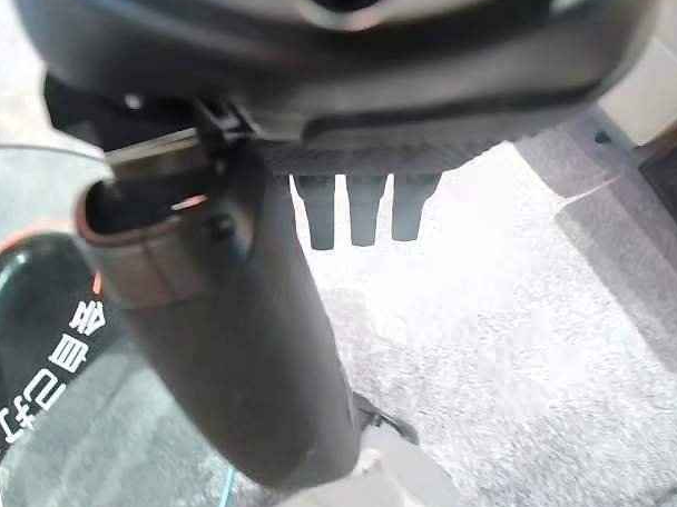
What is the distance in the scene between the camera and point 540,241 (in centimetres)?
61.2

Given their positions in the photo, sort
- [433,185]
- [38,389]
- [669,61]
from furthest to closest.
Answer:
[669,61] > [38,389] > [433,185]

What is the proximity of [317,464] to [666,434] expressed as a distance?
0.687 meters

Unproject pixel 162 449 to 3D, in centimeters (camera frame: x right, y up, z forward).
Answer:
(-28.6, -31.9, 53.0)

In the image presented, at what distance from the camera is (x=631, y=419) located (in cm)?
50.5

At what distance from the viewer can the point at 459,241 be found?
61.8cm

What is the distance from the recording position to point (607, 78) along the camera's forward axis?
0.050 metres

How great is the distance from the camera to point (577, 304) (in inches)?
22.37

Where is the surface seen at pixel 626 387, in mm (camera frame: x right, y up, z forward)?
(448, -209, 521)

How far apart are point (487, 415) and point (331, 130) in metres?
0.585

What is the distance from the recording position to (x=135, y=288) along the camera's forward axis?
1.99 inches

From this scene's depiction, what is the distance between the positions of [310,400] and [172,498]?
611 mm

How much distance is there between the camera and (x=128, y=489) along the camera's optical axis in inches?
20.19

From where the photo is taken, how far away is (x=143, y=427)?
1.785ft

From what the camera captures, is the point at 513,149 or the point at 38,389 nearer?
the point at 38,389

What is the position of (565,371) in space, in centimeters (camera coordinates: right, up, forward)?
(35.8, -18.9, 53.3)

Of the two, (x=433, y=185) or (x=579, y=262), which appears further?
(x=579, y=262)

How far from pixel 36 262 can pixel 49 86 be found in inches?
12.55

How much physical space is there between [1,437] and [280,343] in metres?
0.328

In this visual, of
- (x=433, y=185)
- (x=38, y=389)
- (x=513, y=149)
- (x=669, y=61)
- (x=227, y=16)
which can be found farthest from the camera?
(x=513, y=149)

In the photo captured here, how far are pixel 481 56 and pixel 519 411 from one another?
0.604 metres

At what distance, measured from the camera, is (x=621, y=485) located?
0.477 metres
